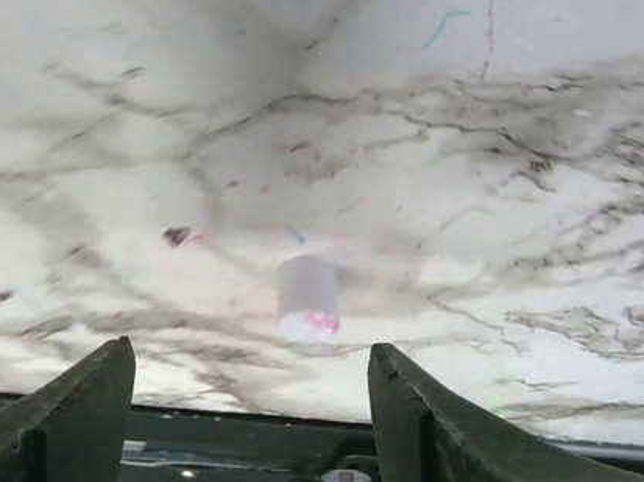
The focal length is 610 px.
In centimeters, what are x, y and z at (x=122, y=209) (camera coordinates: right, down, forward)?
(-5.8, -0.9, 17.6)

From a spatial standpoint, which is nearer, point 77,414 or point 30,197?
point 77,414

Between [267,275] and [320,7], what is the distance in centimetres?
9.8

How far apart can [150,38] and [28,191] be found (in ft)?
0.217

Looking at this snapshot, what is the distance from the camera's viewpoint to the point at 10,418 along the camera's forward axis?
0.300 ft

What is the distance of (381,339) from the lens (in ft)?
0.787

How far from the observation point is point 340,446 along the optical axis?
0.336 meters

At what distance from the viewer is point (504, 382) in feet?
0.896

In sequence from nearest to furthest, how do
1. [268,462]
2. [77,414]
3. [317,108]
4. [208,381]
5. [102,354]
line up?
[77,414], [102,354], [317,108], [208,381], [268,462]

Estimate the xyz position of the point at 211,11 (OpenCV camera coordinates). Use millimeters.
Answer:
(-23, -47, 127)

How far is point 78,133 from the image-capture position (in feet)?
0.498

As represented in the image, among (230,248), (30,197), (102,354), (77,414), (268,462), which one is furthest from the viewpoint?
(268,462)

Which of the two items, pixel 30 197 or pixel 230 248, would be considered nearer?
pixel 30 197

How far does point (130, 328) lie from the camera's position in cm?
23.2

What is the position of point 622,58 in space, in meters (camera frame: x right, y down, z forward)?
(0.065, -0.039, 0.139)

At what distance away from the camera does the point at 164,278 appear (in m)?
0.205

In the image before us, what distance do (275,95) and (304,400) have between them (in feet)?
0.596

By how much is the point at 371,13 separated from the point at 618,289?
139 millimetres

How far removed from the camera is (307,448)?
33.9cm

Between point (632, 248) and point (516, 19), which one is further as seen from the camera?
point (632, 248)

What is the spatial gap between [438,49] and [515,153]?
1.56 inches

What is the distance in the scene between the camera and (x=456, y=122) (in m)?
0.153

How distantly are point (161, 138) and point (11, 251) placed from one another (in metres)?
0.076
